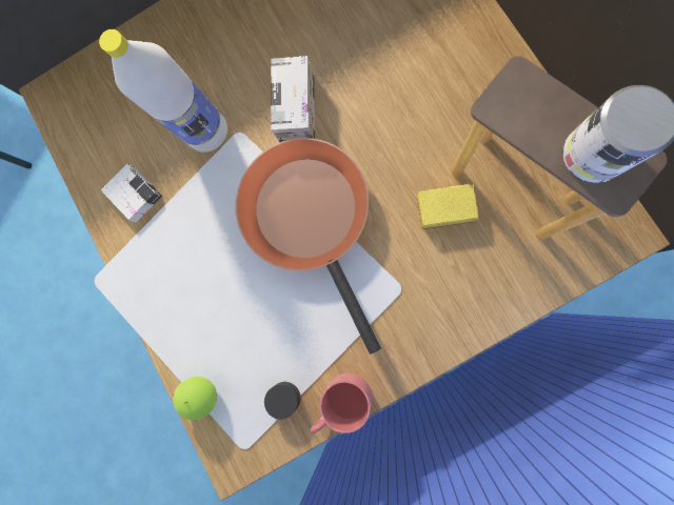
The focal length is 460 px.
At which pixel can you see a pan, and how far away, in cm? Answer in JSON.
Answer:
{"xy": [306, 213], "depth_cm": 84.9}

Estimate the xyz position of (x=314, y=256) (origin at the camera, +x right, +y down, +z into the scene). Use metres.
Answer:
(-0.041, 0.007, 0.838)

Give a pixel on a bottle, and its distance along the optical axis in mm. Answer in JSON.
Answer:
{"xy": [164, 91], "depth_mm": 667}

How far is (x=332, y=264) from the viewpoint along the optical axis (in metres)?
0.791

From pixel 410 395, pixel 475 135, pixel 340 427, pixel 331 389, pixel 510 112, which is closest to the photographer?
pixel 510 112

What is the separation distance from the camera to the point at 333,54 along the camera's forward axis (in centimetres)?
88.5

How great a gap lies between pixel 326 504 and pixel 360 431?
50.1 cm

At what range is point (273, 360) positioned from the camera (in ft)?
2.723

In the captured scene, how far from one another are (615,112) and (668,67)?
0.720 ft

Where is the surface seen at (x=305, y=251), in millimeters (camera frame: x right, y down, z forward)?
(-57, -1, 841)

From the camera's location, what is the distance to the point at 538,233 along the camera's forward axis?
2.584 feet

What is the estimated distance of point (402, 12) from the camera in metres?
0.878

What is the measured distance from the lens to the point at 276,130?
81.0 cm

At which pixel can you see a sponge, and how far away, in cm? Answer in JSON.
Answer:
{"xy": [448, 206], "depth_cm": 79.0}

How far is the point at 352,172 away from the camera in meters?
0.822

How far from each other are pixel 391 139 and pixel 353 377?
436 millimetres

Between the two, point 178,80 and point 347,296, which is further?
point 347,296

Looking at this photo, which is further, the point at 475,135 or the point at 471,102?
the point at 471,102

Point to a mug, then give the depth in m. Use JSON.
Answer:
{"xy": [344, 404], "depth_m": 0.806}

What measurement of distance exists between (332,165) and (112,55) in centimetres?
39.3

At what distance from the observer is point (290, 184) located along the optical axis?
0.859 metres
